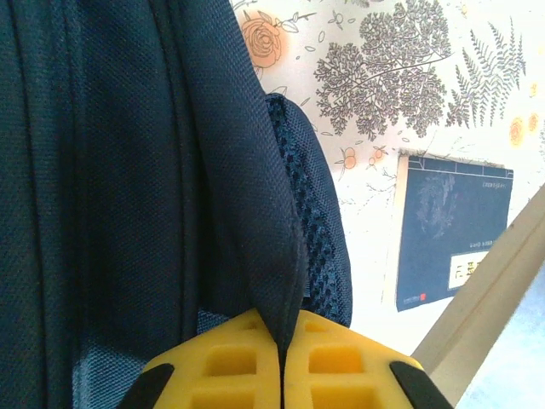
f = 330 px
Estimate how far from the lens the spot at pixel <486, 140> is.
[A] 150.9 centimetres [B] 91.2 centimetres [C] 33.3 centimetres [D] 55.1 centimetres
[C] 33.3 centimetres

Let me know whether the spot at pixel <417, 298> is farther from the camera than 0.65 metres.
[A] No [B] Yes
[A] No

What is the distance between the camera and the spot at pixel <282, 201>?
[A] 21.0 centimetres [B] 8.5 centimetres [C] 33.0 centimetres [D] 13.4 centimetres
[B] 8.5 centimetres

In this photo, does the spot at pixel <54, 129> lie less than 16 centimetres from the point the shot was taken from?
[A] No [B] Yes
[B] Yes

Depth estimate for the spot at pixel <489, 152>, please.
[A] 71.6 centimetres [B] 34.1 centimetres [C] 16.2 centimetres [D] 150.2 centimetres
[B] 34.1 centimetres

